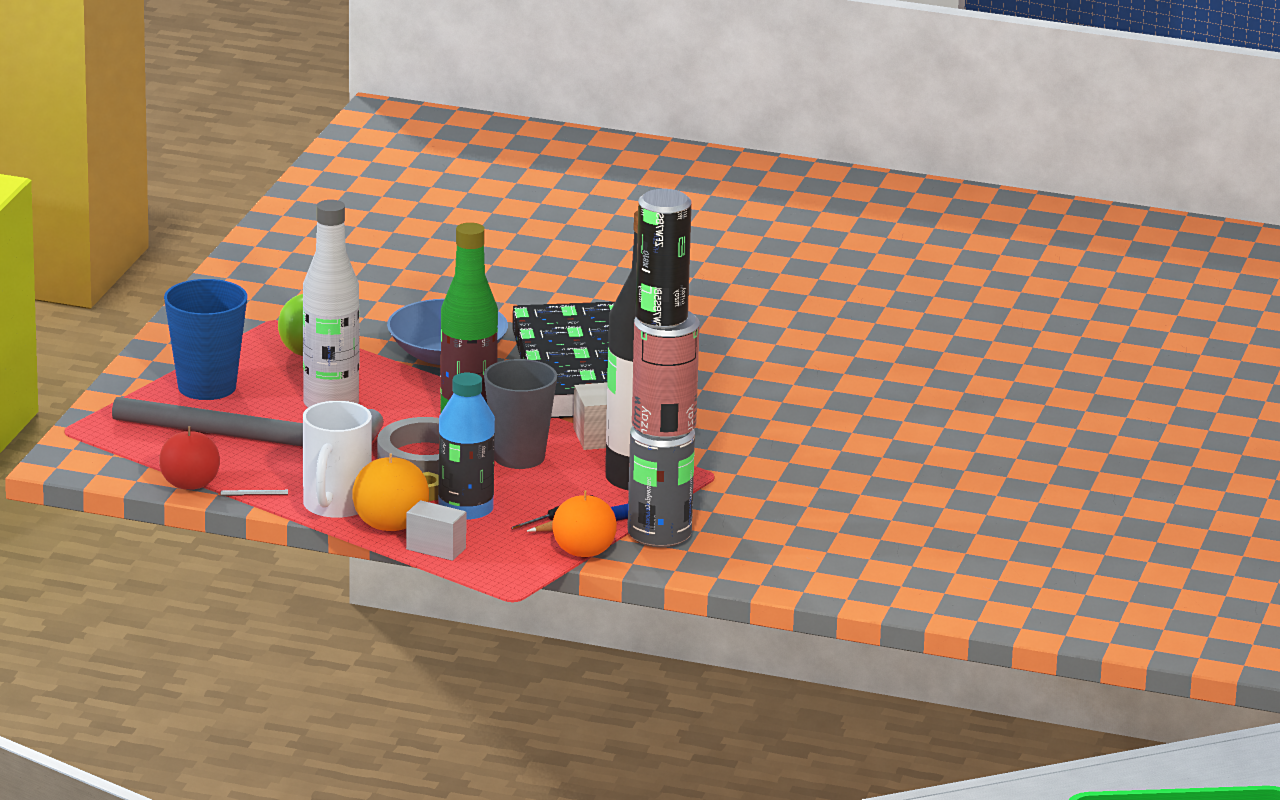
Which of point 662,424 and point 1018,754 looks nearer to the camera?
point 662,424

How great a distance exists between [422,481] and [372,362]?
0.397 meters

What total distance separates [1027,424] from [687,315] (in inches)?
20.95

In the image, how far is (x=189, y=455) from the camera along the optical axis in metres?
5.377

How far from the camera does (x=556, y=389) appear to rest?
5.579 metres

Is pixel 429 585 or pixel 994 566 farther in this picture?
pixel 429 585

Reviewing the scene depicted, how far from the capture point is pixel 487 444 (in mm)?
5341

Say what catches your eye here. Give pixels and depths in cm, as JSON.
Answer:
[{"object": "bottle", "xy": [467, 449], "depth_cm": 533.2}, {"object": "mug", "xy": [334, 455], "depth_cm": 533.3}]

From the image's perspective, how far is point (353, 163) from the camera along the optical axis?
20.257 ft

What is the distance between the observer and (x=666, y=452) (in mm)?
5271

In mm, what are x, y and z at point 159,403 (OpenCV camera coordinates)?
(-511, 4, 5533)

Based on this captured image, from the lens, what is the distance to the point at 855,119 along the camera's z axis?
6.183 meters

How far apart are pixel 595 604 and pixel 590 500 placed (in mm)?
1306

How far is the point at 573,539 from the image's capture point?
526.9 centimetres

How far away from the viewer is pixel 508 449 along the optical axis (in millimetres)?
5461

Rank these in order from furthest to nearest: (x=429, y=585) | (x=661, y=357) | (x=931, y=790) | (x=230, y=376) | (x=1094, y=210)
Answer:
(x=429, y=585)
(x=1094, y=210)
(x=230, y=376)
(x=661, y=357)
(x=931, y=790)

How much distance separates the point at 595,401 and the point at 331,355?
0.290 m

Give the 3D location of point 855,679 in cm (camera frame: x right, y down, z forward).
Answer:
(27.0, 35.0, 651.4)
